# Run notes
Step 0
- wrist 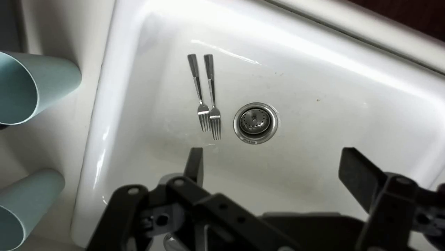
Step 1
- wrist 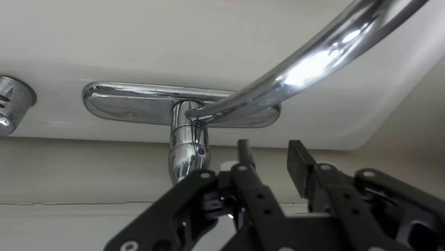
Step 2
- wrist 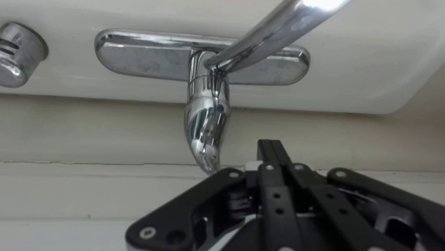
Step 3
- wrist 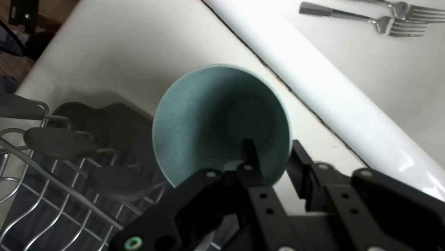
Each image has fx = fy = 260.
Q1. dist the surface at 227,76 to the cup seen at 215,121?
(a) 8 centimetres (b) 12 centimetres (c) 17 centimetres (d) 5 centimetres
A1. (a)

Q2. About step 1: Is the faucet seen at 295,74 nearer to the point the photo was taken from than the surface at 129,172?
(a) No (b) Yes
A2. (b)

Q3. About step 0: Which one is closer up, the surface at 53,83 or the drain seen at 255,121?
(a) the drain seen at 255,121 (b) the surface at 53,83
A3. (b)

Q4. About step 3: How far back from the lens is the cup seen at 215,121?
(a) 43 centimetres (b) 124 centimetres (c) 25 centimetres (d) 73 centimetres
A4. (c)

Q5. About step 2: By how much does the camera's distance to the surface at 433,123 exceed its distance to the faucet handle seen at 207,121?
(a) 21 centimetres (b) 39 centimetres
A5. (a)

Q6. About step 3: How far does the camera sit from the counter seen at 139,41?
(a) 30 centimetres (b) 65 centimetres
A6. (a)

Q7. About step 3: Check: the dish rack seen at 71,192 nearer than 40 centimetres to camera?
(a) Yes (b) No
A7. (a)

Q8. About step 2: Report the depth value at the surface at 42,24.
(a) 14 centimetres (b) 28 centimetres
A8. (b)

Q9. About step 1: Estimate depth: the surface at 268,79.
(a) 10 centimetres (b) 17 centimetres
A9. (b)

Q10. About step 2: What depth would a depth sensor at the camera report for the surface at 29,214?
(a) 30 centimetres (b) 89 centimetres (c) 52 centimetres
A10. (a)

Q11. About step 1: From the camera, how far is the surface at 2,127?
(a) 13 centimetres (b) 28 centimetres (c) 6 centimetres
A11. (b)

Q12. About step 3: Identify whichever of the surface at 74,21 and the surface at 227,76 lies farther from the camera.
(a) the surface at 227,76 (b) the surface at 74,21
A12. (b)

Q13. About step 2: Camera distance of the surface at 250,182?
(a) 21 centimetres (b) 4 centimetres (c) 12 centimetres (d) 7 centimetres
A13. (c)

